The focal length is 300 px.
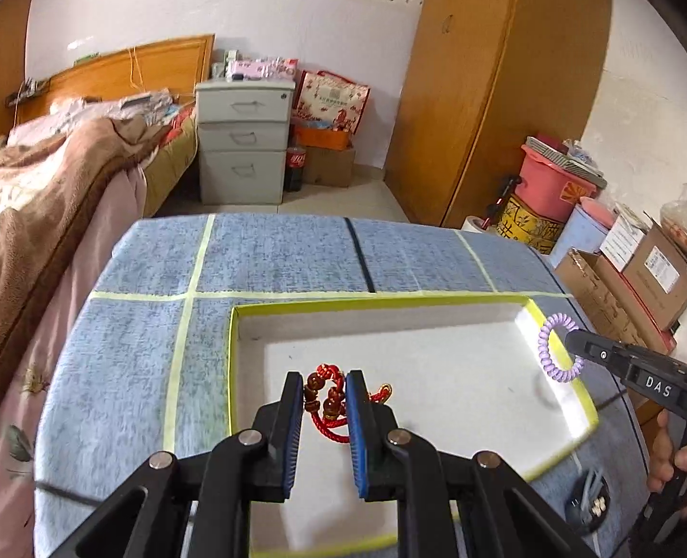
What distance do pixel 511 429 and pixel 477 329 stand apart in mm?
100

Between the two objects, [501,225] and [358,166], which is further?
[358,166]

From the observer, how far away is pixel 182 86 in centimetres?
110.1

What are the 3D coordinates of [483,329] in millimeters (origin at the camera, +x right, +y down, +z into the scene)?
(133, 45, 254)

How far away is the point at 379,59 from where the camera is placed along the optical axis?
4.251 ft

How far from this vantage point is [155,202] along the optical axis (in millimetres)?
759

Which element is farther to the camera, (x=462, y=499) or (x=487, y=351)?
(x=487, y=351)

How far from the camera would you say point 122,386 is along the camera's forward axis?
0.479 feet

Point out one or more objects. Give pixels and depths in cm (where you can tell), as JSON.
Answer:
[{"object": "red beaded bracelet", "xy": [327, 404]}, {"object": "yellow-rimmed tray", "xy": [563, 358], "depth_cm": 21.3}]

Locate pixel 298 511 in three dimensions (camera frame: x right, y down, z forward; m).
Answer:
(-0.022, 0.124, 0.121)

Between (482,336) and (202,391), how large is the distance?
0.771 feet

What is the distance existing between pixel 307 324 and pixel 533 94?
114.8cm

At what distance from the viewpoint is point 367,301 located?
210mm

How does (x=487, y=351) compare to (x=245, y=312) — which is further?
(x=487, y=351)

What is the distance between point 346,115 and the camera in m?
1.367

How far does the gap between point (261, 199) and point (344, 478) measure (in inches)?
51.71

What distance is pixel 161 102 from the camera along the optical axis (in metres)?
0.996

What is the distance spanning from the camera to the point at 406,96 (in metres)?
1.372
